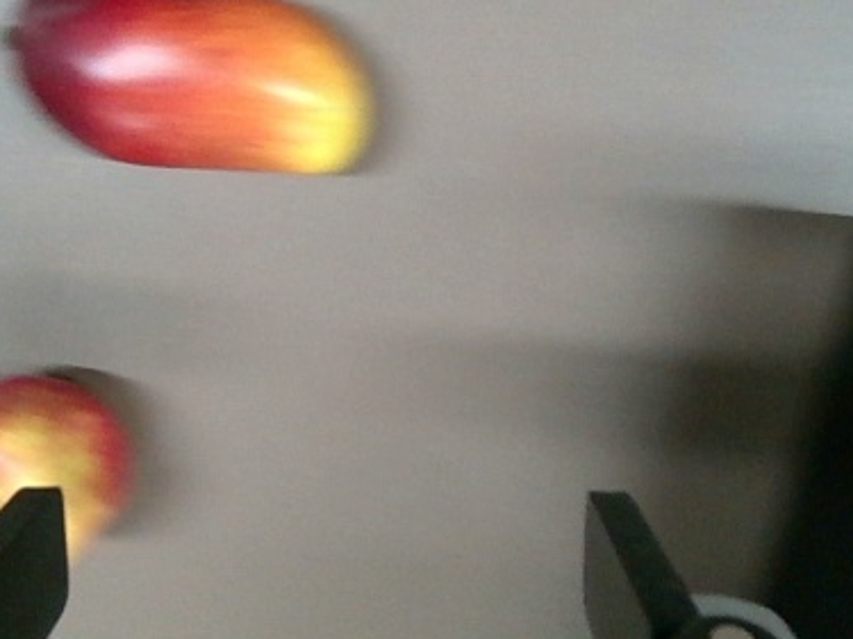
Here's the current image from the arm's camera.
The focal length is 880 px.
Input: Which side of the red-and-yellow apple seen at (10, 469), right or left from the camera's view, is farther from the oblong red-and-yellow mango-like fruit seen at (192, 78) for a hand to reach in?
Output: left
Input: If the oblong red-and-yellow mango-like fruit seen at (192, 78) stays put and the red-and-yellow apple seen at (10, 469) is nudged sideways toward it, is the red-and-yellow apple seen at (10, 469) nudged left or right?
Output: right
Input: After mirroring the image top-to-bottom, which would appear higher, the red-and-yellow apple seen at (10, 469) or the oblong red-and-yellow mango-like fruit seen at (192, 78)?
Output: the red-and-yellow apple
